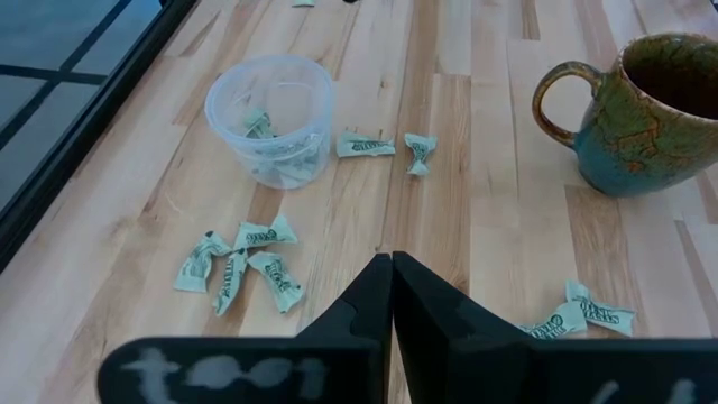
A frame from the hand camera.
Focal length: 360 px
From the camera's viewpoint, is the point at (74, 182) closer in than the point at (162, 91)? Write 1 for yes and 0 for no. 1
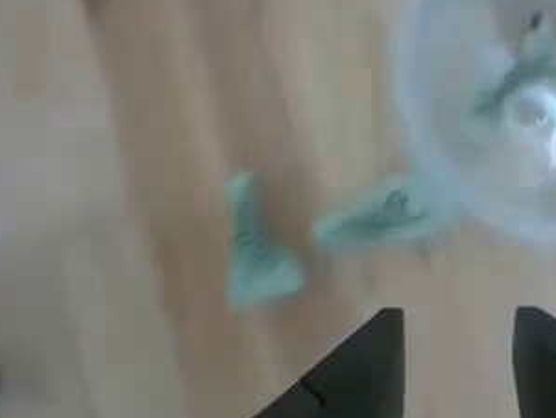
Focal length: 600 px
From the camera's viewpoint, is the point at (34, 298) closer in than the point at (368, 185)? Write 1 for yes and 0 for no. 0
